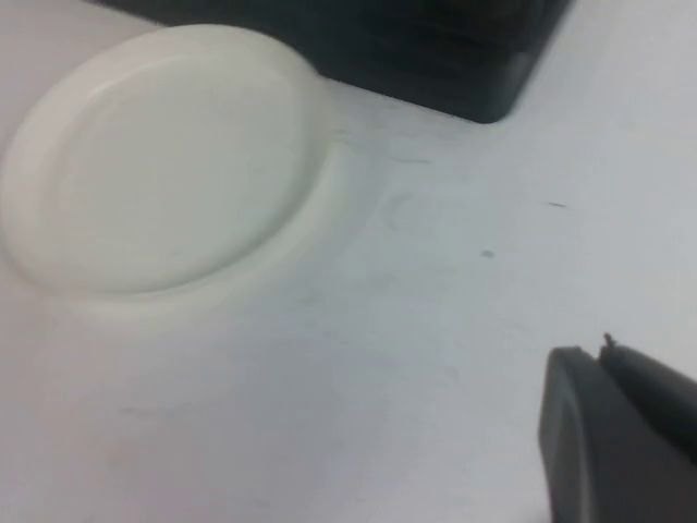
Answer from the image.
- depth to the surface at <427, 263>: 343 millimetres.
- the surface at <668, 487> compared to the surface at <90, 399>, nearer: The surface at <668, 487>.
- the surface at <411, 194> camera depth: 366 millimetres.
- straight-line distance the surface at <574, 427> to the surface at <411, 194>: 276 millimetres.
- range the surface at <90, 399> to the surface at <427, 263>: 181 millimetres.
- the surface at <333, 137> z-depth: 391 millimetres.
